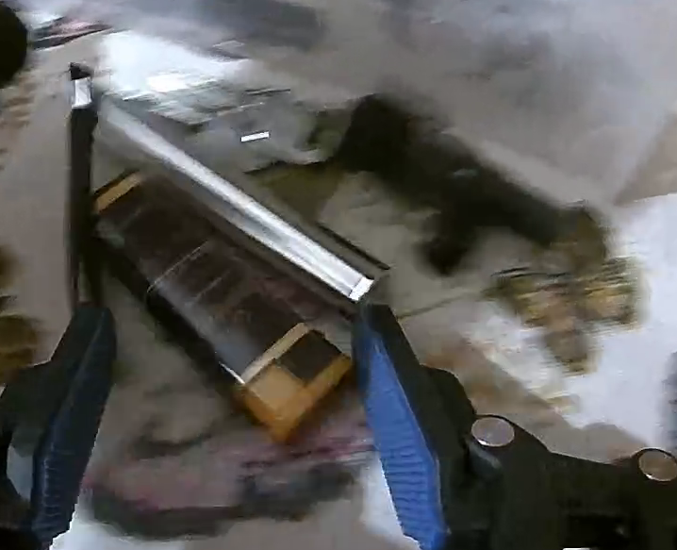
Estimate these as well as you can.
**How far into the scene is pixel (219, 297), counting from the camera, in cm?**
12.3 centimetres

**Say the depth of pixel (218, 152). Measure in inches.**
6.1 inches

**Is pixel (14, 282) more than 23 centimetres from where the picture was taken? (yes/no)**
No

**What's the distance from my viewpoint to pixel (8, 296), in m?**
0.132 metres

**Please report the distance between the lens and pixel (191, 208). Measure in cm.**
13.6 centimetres

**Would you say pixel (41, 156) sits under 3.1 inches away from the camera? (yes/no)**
No

